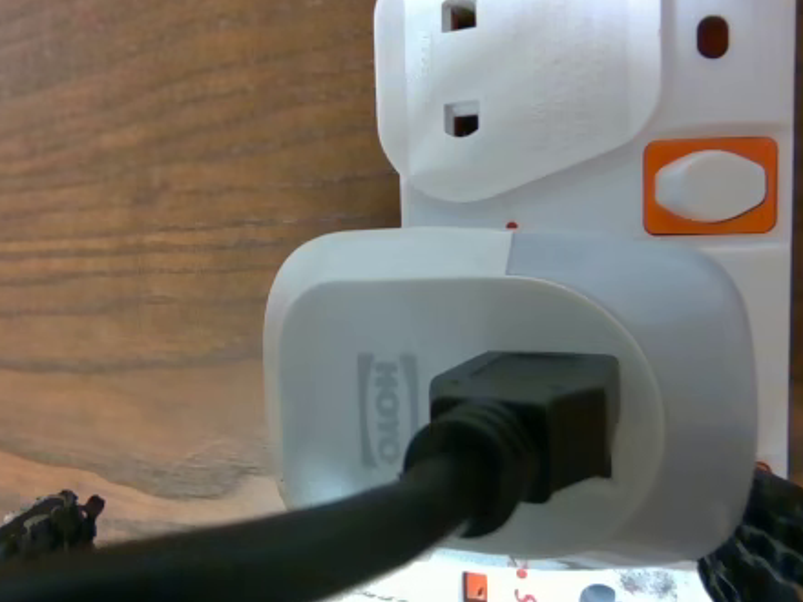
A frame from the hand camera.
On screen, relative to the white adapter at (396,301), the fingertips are lower.
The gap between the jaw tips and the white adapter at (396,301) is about 39 mm.
